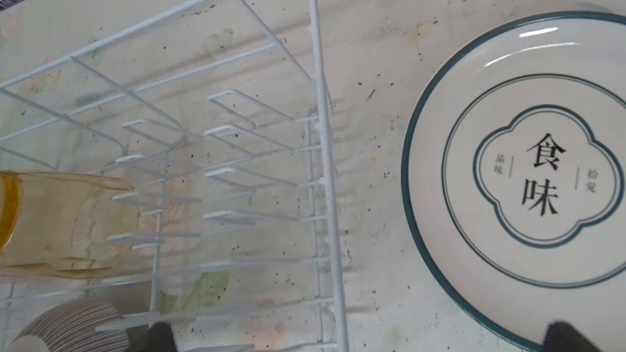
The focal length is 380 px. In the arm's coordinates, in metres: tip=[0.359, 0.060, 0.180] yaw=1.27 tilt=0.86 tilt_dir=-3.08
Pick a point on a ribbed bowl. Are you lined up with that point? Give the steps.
Ribbed bowl: pixel (61, 349)
Spot straight below the gripper: (448, 298)
Gap right in the picture ≈ -0.271 m
Gap up in the picture ≈ -0.035 m
Picture right, in the arm's axes = (cos(yaw), sin(yaw)) = (cos(1.27), sin(1.27)) = (0.296, 0.955)
Picture up, in the arm's axes = (-sin(yaw), cos(yaw)) = (-0.955, 0.296)
Move = gap right × picture right + gap up × picture up = -0.271 × (0.296, 0.955) + (-0.035) × (-0.955, 0.296) = (-0.047, -0.269) m
New position = tip + move = (0.359, 0.060) + (-0.047, -0.269) = (0.312, -0.209) m
Distance to move = √((-0.047)² + (-0.269)²) = 0.273 m
Lined up (within 0.02 m)? 0.273 ≥ 0.02, so no
